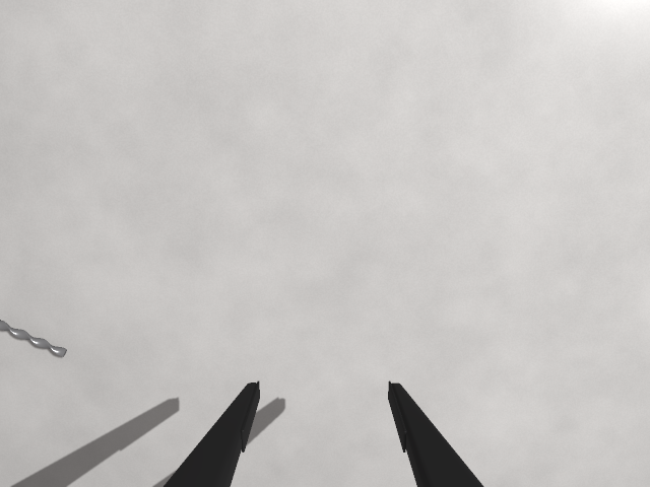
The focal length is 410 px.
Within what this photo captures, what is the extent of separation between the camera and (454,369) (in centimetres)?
21.9

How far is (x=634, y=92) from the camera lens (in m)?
0.191

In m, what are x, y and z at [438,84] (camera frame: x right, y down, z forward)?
(0.052, -0.073, 0.190)

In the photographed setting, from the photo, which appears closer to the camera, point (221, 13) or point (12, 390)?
point (221, 13)

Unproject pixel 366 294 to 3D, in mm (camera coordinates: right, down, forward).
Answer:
(21, 26, 211)

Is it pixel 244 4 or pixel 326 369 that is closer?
pixel 244 4

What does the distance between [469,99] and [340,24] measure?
6.8 centimetres

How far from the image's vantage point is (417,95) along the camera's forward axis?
191mm

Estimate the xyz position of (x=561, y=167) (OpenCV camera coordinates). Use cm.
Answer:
(11.3, -3.6, 19.8)

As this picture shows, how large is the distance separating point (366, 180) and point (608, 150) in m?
0.116

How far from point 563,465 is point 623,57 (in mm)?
213

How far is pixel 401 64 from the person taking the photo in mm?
189

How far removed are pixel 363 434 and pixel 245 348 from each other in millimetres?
81

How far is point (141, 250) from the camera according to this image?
0.206 m

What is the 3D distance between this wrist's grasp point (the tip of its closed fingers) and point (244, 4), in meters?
0.170

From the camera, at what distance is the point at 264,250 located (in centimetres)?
20.6

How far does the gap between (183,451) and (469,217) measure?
199 millimetres

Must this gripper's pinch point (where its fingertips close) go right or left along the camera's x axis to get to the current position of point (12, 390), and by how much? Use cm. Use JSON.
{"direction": "left", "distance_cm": 16.8}

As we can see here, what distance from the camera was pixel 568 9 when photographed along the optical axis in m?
0.184

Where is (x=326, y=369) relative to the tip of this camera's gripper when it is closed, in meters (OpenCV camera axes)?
(0.001, 0.010, 0.057)

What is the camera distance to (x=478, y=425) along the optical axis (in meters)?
0.225

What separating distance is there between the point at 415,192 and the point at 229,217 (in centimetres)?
9.2

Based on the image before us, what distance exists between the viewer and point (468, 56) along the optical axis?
18.8 cm
